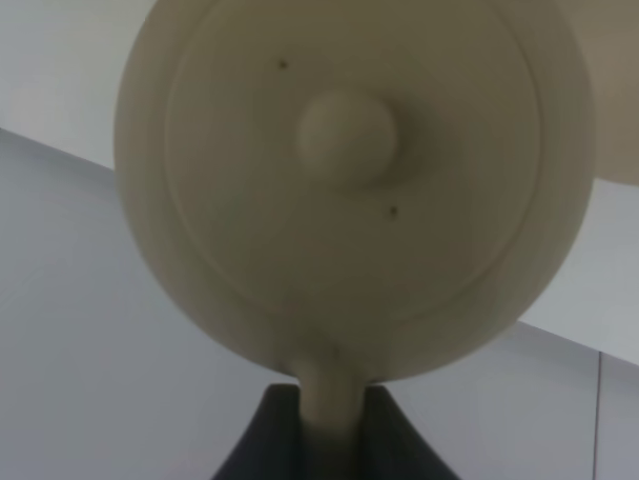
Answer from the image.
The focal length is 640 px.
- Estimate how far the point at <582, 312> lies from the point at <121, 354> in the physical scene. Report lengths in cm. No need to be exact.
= 30
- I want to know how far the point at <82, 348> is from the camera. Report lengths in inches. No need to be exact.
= 17
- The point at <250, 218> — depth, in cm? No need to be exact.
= 10
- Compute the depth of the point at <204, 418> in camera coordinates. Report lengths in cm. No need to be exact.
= 43
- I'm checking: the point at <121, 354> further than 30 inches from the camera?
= no
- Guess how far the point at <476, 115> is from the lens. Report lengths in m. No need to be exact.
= 0.10
